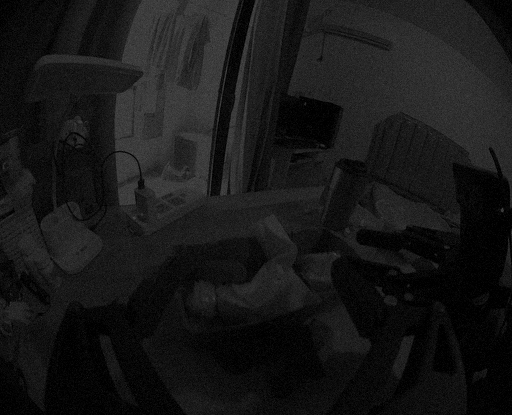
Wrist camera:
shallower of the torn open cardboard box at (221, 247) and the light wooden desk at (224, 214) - the torn open cardboard box
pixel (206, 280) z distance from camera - 0.228 m
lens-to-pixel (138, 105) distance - 1.718 m
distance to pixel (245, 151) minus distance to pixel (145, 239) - 0.670 m
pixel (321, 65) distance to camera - 1.657 m
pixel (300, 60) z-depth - 1.719 m
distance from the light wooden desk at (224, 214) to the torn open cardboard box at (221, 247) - 0.190 m
